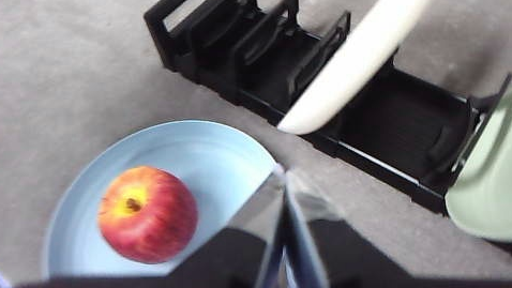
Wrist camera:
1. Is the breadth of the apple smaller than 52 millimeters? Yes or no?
No
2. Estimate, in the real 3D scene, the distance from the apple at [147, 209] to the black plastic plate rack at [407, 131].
243 millimeters
